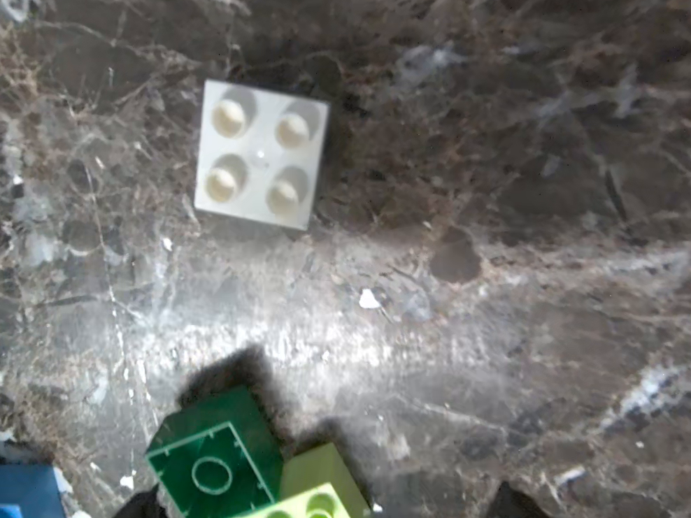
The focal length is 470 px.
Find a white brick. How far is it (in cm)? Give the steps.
Position in the image: (261, 154)
Opposite edges: (198, 144), (319, 166)
Span in the image = √((319 − 198)² + (166 − 144)²) = 123 px
True span ≈ 3.2 cm
Depth = focal length × true span / span in the image = 470 × 3.2 / 123 = 12.2 cm
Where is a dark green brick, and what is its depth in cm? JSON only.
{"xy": [216, 468], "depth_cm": 15.4}
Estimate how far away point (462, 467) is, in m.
0.170
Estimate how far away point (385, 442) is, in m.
0.169
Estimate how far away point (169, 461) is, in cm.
15.2
